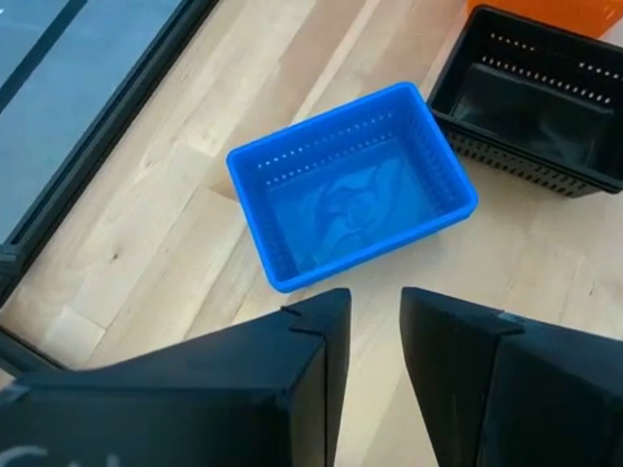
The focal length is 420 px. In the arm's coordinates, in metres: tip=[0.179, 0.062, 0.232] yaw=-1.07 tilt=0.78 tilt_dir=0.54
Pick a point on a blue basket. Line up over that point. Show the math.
Blue basket: pixel (352, 183)
Going straight down, the gripper lands at: (365, 390)
Gap right in the picture: about -0.007 m
Gap up in the picture: about 0.169 m
Picture right, in the arm's axes = (cos(yaw), sin(yaw)) = (cos(-1.07), sin(-1.07)) = (0.480, -0.877)
Picture up, in the arm's axes = (-sin(yaw), cos(yaw)) = (0.877, 0.480)
Move = gap right * picture right + gap up * picture up = -0.007 * (0.480, -0.877) + 0.169 * (0.877, 0.480) = (0.145, 0.087) m
Goal = tip + move = (0.179, 0.062) + (0.145, 0.087) = (0.324, 0.149) m
Length of the move = sqrt(0.145^2 + 0.087^2) = 0.169 m
Lined up to begin with (within 0.02 m)? 0.169 >= 0.02, so no
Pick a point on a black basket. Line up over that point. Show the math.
Black basket: pixel (545, 101)
Going straight down, the gripper lands at: (365, 390)
Gap right in the picture: about 0.174 m
Gap up in the picture: about 0.248 m
Picture right, in the arm's axes = (cos(yaw), sin(yaw)) = (cos(-1.07), sin(-1.07)) = (0.480, -0.877)
Picture up, in the arm's axes = (-sin(yaw), cos(yaw)) = (0.877, 0.480)
Move = gap right * picture right + gap up * picture up = 0.174 * (0.480, -0.877) + 0.248 * (0.877, 0.480) = (0.301, -0.034) m
Goal = tip + move = (0.179, 0.062) + (0.301, -0.034) = (0.480, 0.028) m
Length of the move = sqrt(0.301^2 + (-0.034)^2) = 0.303 m
Lined up to begin with (within 0.02 m)? 0.303 >= 0.02, so no
